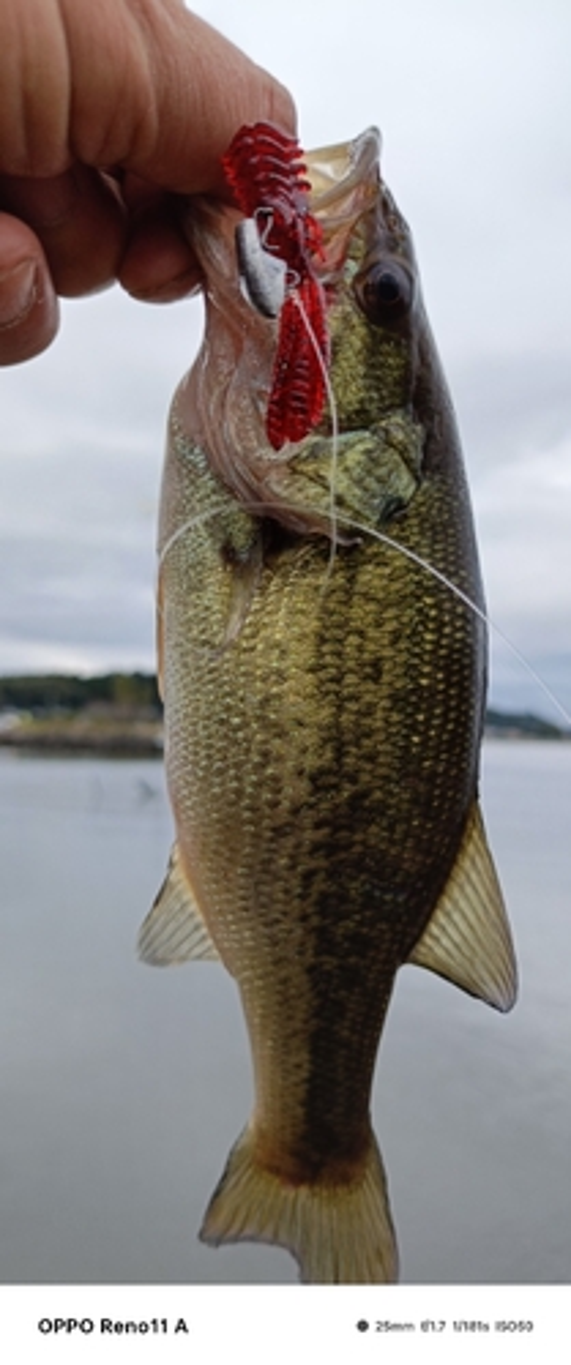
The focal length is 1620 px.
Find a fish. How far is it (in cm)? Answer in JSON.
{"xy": [321, 711], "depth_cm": 37.6}
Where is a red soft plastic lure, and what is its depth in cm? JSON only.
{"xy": [296, 244], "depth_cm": 35.9}
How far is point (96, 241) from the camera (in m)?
0.416
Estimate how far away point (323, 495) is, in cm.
37.7
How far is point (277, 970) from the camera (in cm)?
39.3
